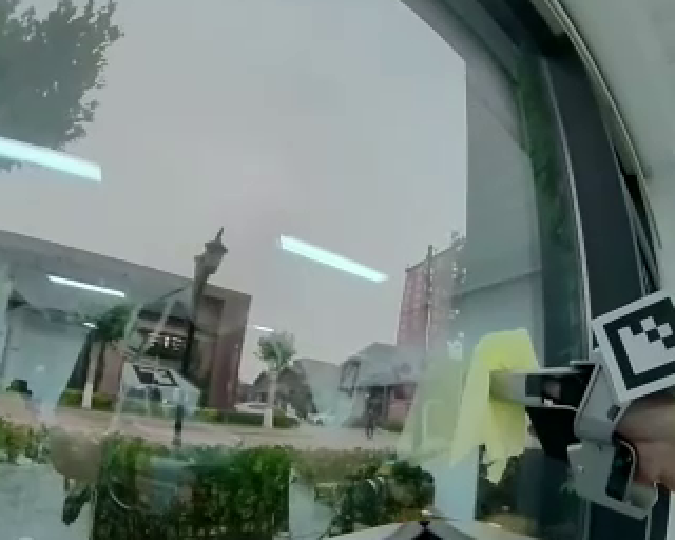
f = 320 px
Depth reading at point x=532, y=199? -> 799 millimetres.
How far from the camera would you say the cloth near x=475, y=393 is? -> 257 millimetres from the camera.
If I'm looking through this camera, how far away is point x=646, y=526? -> Depth: 278 millimetres.
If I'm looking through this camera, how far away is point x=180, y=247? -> The depth is 409 millimetres.
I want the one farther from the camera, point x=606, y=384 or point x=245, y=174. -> Point x=245, y=174 is more distant.
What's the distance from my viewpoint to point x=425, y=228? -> Point x=425, y=228 sits about 636 millimetres away.
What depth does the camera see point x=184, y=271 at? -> I'd say 401 millimetres.
